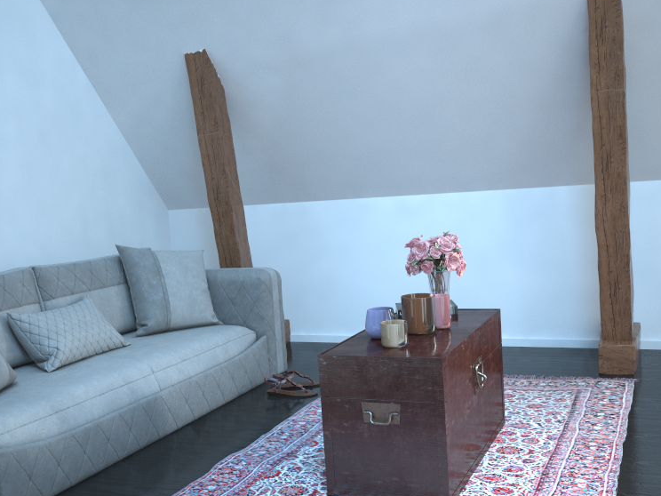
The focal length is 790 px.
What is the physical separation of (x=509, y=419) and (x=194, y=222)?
2987 millimetres

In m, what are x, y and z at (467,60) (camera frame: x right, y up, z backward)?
(0.72, 0.98, -4.16)

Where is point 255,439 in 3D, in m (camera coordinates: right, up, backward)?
(-0.32, -0.81, -3.31)

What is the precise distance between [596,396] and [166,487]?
197cm

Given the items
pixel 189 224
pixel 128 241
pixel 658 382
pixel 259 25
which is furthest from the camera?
pixel 189 224

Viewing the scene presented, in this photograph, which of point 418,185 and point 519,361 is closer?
point 519,361

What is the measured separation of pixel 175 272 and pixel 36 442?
156 centimetres

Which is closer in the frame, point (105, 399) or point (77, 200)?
point (105, 399)

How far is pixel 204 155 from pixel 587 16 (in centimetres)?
224

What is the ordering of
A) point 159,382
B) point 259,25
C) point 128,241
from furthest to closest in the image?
point 128,241 → point 259,25 → point 159,382

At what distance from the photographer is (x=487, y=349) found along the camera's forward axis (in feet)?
9.98

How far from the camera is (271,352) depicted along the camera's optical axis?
4.34 metres

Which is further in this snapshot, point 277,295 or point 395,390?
point 277,295

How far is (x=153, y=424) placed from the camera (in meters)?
3.32

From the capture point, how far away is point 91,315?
12.0 feet

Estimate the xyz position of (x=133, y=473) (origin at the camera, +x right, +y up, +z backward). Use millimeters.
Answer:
(-756, -865, -2984)

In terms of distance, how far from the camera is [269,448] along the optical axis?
3.17 metres

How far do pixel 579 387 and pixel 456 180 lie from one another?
1532mm

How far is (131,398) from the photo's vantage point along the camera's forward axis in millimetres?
3248

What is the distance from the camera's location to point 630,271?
13.1ft

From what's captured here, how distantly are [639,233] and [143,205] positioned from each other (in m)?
3.18

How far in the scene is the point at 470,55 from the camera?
13.6 feet

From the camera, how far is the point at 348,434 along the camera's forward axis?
8.51 feet
